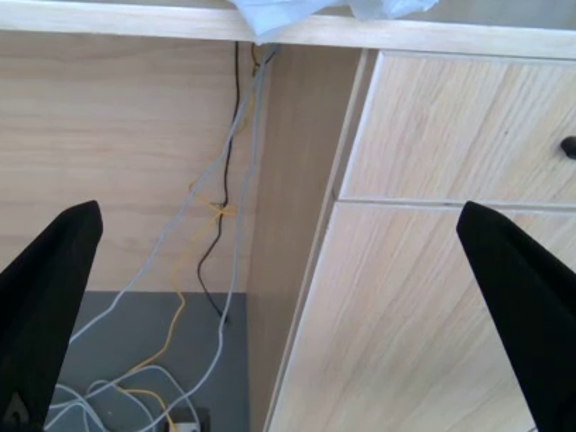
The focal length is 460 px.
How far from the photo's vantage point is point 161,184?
99.3 centimetres

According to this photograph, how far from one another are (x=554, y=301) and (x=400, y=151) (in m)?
0.260

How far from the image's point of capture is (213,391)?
108.7cm

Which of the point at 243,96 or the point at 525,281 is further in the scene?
the point at 243,96

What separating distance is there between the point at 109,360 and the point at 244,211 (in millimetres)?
487

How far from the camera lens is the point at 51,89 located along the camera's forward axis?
82.7 centimetres

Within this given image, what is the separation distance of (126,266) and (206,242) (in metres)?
0.227

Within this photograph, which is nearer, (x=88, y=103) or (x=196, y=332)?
(x=88, y=103)

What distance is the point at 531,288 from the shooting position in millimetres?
103

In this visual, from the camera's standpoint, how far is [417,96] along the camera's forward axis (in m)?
0.316

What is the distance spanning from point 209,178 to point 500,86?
0.740 meters

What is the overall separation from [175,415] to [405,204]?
868mm

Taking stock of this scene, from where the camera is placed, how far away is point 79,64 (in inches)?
31.56

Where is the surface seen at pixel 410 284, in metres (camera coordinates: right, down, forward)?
(0.118, 0.067, 0.467)

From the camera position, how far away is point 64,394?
1.040m

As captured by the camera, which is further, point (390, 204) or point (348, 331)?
point (348, 331)

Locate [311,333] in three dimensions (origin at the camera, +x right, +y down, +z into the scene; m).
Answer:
(0.027, 0.131, 0.524)

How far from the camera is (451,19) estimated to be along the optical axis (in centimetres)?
28.5

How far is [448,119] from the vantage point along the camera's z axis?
1.085 feet

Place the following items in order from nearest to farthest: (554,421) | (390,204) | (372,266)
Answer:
1. (554,421)
2. (390,204)
3. (372,266)

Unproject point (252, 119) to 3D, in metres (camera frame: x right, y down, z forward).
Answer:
(-0.066, -0.179, 0.895)

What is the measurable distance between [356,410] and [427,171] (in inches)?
17.91

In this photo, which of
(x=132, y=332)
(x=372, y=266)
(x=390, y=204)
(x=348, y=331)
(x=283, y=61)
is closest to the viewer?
(x=390, y=204)
